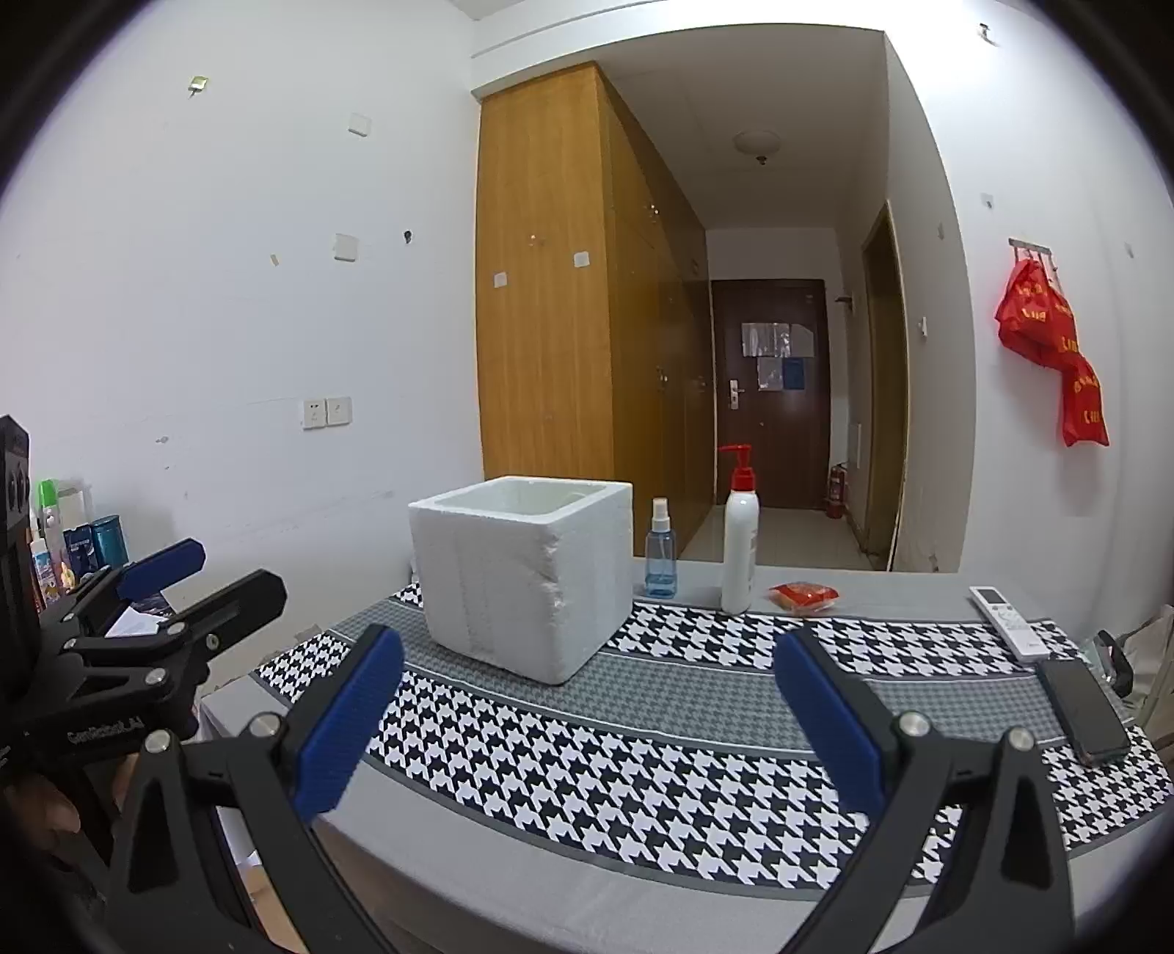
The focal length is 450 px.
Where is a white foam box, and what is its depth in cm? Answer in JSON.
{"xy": [523, 564], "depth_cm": 37.4}
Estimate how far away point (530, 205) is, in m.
1.52
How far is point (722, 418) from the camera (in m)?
3.83
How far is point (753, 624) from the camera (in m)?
0.48
